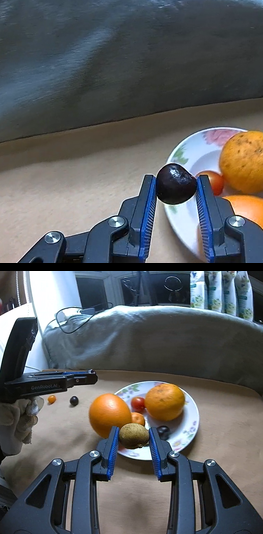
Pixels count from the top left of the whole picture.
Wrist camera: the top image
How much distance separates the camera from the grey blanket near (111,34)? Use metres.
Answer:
0.18
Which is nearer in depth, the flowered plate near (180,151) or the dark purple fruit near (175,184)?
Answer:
dark purple fruit
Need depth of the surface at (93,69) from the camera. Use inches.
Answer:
8
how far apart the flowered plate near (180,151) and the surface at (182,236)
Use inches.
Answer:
4
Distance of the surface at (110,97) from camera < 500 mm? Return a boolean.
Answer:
true
